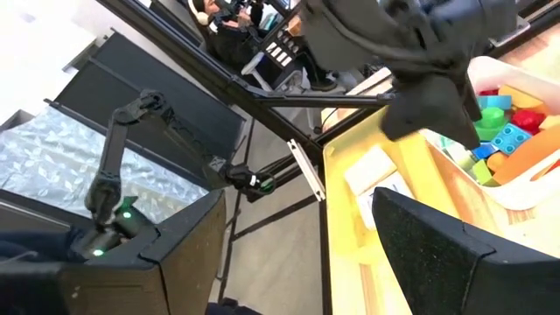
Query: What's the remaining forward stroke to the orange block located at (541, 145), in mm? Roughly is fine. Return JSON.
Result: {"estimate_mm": 195}
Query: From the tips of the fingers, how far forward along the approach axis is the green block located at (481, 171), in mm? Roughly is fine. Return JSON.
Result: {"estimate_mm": 247}
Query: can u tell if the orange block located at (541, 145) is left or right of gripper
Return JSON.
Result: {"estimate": "right"}
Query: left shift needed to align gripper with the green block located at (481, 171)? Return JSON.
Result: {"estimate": false}
